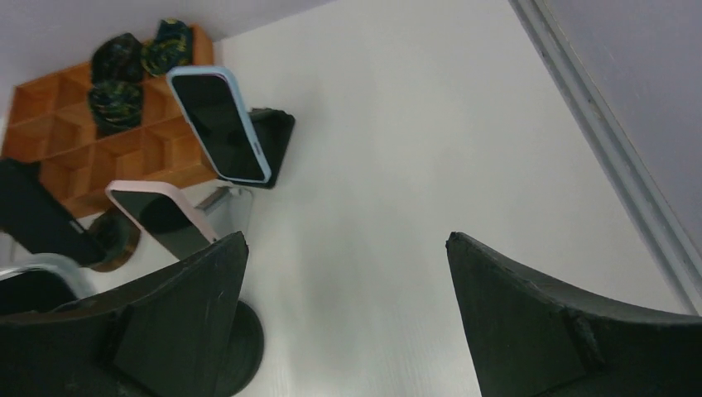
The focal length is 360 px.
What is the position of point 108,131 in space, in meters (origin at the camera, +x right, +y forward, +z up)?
(-0.353, 0.520, 0.099)

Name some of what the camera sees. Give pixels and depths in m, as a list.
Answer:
- light-blue phone (217,124): 0.399 m
- pink phone (158,218): 0.361 m

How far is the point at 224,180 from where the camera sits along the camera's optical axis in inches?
19.01

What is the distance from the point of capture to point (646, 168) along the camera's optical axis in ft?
1.381

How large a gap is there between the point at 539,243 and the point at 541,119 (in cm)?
15.6

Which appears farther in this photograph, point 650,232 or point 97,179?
point 97,179

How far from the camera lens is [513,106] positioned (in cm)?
45.0

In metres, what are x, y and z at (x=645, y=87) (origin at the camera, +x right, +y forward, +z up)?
(0.327, 0.391, 0.124)

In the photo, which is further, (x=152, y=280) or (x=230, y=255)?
(x=230, y=255)

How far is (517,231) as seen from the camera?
39.5cm

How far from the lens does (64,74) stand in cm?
60.1

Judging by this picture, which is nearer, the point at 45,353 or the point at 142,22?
the point at 45,353

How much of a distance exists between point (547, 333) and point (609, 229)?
1.253 feet

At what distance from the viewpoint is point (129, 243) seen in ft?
1.606

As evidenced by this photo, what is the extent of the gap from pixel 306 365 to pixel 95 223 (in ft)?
1.220

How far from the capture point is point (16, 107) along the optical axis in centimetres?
59.6

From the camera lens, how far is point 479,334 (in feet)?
0.376

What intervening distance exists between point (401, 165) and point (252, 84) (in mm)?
276
